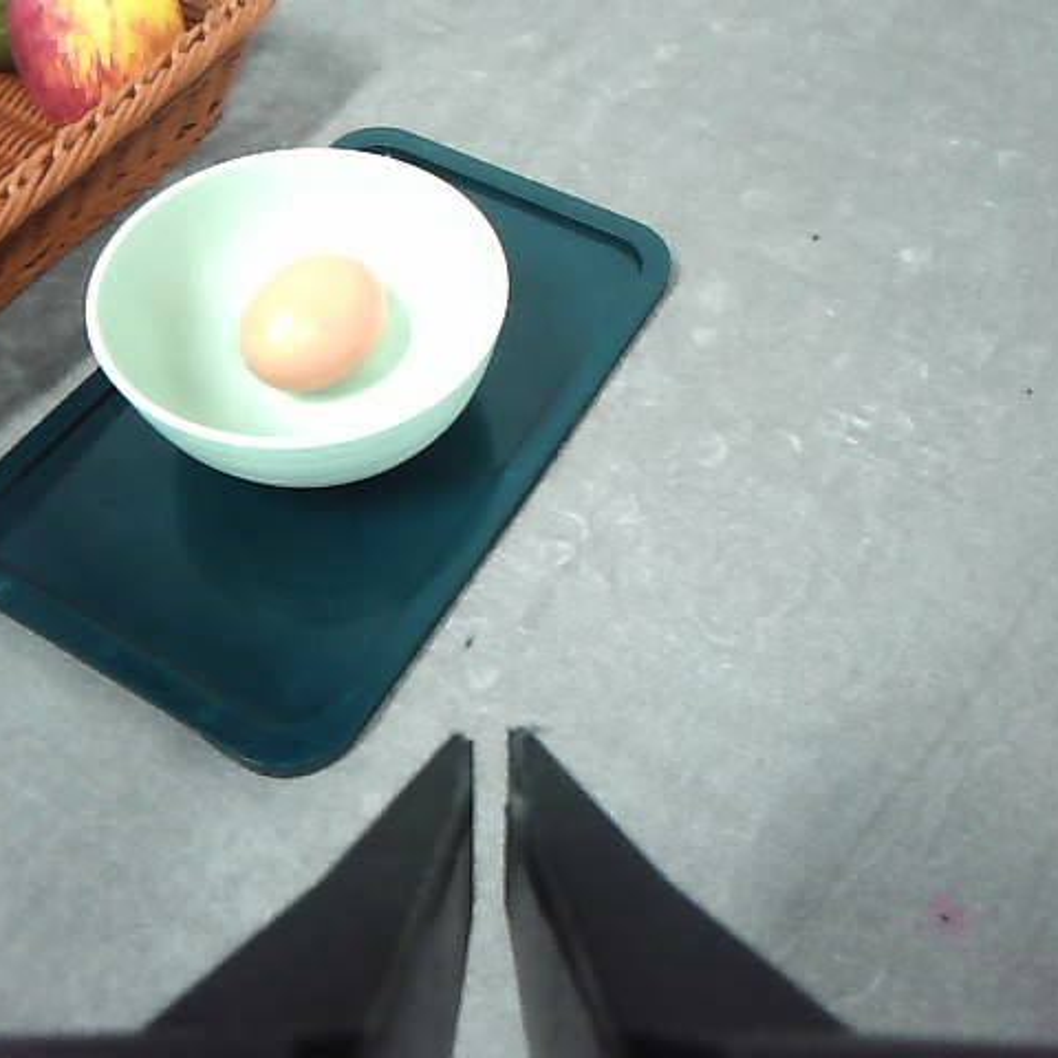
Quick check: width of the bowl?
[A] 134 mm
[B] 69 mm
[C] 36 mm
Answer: A
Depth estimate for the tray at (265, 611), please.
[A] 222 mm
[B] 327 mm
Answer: B
